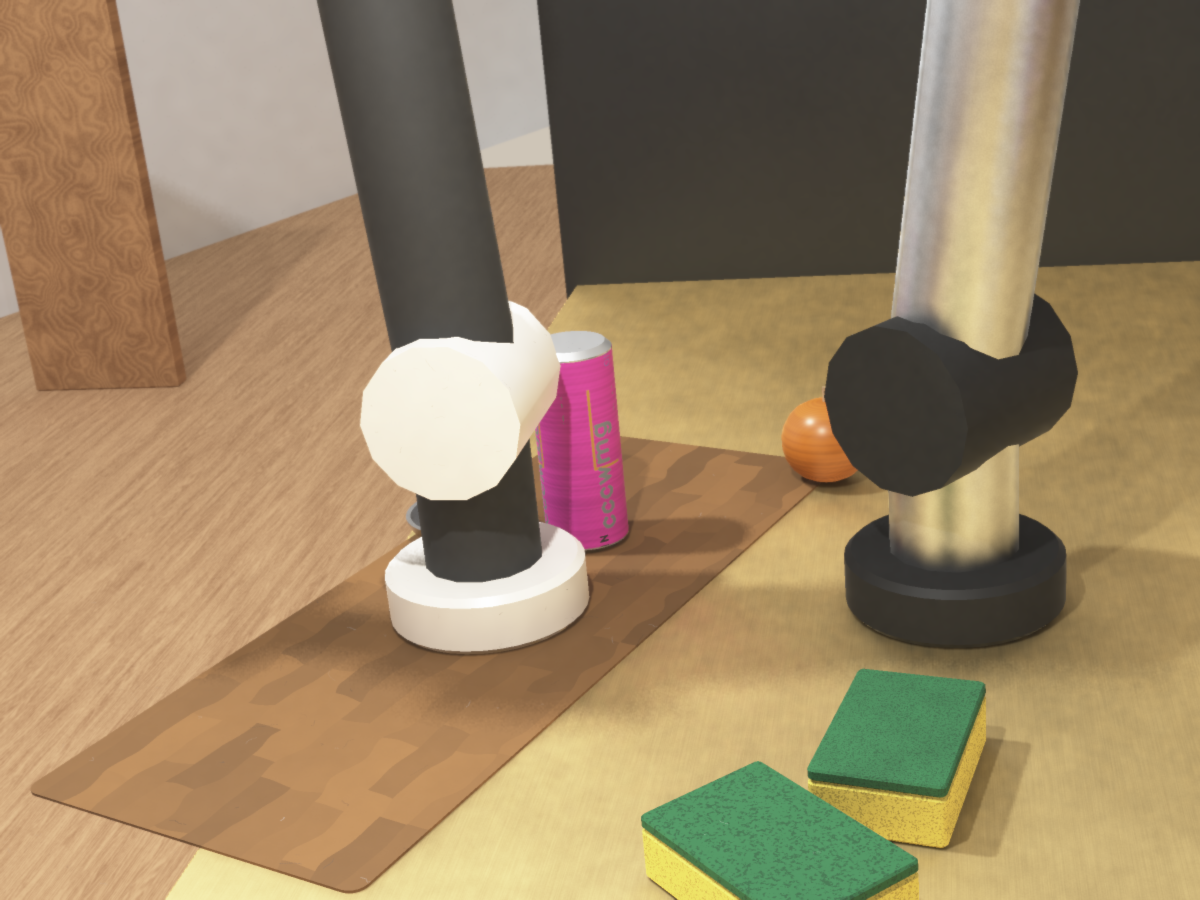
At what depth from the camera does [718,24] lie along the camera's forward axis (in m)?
1.57

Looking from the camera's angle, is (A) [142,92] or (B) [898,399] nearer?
(B) [898,399]

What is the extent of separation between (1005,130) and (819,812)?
1.119 feet

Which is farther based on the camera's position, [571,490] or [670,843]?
[571,490]

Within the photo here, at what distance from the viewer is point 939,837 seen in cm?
75.2

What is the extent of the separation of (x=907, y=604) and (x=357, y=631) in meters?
0.32

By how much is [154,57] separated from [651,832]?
424.2cm

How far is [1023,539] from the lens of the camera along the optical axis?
37.96 inches

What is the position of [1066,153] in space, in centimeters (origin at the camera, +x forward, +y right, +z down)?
(155.5, 42.6, -27.1)

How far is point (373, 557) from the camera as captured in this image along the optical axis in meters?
2.70

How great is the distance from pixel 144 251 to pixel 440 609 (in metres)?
2.75

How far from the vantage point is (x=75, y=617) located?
2.59m

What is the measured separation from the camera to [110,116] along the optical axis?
342.4 cm

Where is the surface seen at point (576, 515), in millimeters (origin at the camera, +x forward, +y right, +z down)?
(1068, -15, 41)

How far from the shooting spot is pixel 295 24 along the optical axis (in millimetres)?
5028

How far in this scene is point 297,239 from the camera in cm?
482.3

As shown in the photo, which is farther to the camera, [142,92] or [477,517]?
[142,92]
